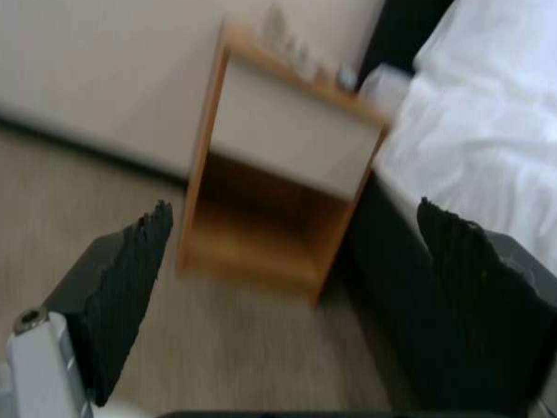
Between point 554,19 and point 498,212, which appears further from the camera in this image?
point 554,19

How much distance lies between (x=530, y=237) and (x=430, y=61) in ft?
1.588

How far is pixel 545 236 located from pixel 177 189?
0.916 metres

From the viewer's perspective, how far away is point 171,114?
0.917m

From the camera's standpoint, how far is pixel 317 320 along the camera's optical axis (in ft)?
2.749

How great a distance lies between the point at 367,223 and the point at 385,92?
0.251 metres

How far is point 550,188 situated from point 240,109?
503mm

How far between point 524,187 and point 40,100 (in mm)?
1116

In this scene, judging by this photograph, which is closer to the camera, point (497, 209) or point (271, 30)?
point (497, 209)

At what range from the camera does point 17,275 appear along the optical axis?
58.2cm

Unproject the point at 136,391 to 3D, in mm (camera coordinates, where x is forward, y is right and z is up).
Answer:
(528, -253, -245)

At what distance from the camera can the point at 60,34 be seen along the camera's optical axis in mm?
784

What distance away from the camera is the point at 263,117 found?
63.0cm

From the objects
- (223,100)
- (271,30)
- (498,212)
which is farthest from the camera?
(271,30)

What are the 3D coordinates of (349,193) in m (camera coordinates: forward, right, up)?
(0.755, 0.176, 0.029)

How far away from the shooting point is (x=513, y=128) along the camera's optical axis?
0.492 metres

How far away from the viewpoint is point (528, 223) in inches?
15.62

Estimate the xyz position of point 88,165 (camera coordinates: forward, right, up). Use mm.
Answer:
(900, -575, 99)

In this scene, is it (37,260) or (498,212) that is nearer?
(498,212)

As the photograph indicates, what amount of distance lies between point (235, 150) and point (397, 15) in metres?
0.547

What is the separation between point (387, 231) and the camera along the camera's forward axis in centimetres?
72.0

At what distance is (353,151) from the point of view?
0.702 metres

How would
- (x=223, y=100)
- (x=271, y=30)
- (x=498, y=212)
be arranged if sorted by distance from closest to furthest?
(x=498, y=212) → (x=223, y=100) → (x=271, y=30)
